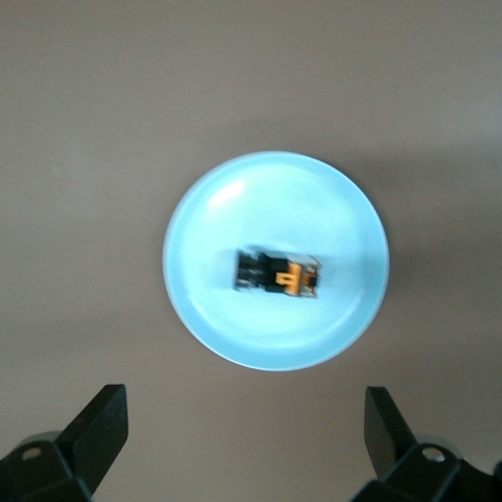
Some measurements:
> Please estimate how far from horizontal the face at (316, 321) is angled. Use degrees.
approx. 4 deg
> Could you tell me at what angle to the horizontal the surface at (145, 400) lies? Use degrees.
approx. 0 deg
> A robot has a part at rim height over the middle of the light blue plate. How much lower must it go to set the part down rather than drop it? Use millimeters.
approx. 14 mm
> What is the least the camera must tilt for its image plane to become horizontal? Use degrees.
approx. 11 deg
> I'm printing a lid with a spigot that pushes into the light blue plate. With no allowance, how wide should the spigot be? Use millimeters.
approx. 177 mm
